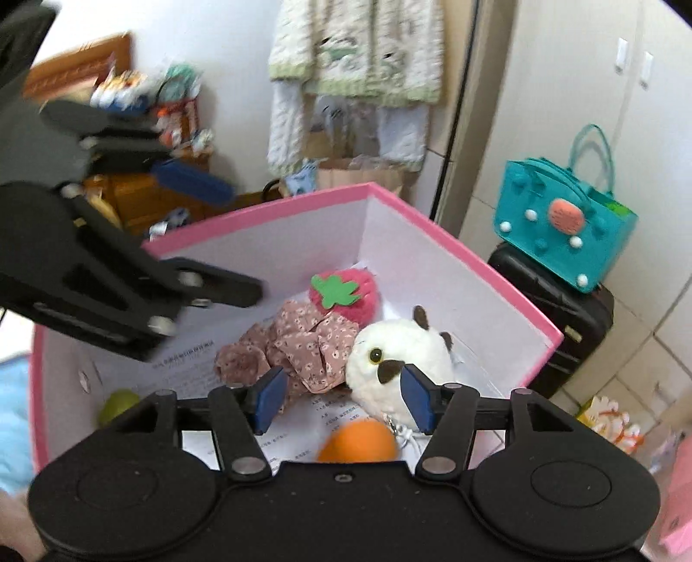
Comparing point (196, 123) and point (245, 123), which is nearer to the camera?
point (196, 123)

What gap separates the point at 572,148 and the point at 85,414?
0.990m

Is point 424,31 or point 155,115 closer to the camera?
point 424,31

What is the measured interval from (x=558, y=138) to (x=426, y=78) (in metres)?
0.460

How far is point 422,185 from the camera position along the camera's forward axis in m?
1.229

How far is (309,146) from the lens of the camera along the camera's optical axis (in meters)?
1.333

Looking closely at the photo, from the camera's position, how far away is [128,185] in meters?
0.932

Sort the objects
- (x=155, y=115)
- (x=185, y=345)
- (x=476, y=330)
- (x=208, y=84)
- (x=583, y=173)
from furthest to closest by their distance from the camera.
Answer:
(x=208, y=84) → (x=155, y=115) → (x=583, y=173) → (x=185, y=345) → (x=476, y=330)

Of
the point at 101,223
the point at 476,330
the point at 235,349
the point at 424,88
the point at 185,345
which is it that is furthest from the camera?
the point at 424,88

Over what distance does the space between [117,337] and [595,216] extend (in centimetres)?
73.5

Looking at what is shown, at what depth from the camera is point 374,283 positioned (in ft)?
0.967

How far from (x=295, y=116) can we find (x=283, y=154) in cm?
13.7

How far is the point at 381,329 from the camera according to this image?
22.0 centimetres

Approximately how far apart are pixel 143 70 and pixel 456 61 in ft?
4.073

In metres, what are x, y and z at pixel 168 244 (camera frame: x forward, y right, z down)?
(0.199, -0.120, -0.039)

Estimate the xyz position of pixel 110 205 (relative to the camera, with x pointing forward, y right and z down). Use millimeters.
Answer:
(946, -870, -356)

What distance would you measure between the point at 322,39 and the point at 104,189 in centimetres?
91.8

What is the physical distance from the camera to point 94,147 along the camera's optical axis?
0.105m

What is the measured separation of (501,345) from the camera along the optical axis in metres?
0.213

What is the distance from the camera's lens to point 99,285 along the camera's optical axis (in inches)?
3.24

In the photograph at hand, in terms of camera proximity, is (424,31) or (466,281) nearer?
(466,281)

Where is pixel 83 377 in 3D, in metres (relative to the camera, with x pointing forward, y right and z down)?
(0.171, -0.186, 0.055)

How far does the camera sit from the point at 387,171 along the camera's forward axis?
43.53 inches
